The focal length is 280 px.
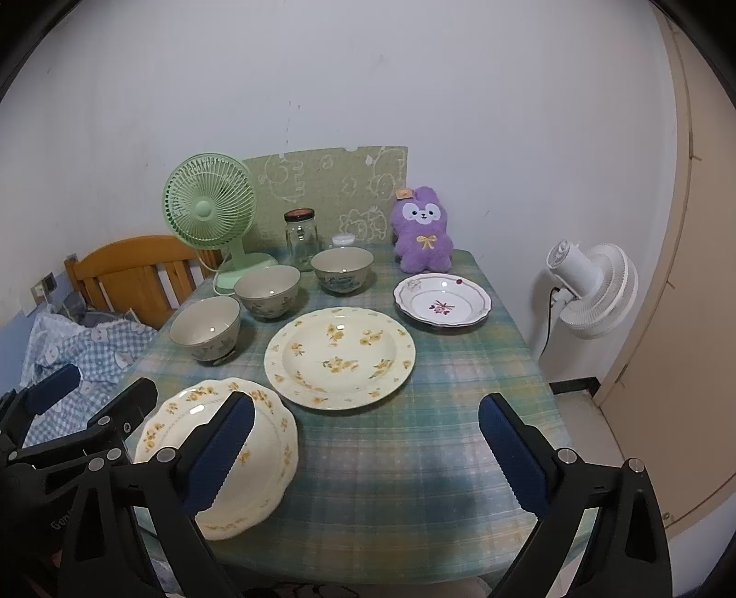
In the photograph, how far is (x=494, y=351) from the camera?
16.26 inches

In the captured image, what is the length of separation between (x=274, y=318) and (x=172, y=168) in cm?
61.4

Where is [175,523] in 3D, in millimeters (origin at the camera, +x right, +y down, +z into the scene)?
(-45, 49, 42)

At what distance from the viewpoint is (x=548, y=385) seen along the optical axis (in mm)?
346

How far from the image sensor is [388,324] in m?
0.433

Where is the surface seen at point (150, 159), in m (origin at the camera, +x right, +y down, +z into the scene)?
(-0.673, -0.486, 0.587)

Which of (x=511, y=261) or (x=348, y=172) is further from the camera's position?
(x=511, y=261)

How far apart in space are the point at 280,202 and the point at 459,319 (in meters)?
0.552

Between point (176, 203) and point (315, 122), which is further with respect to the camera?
point (315, 122)

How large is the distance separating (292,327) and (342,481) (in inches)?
9.66

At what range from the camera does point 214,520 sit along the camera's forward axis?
0.643 feet

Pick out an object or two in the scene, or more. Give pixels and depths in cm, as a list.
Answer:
- table (414, 442): 29.8 cm

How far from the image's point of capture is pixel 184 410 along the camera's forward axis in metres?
0.305

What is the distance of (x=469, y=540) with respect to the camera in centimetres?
19.4

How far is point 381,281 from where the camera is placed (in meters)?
0.611

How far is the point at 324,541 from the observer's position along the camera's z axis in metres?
0.204

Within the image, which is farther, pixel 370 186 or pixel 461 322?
pixel 370 186

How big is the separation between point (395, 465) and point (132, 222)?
106.9 cm
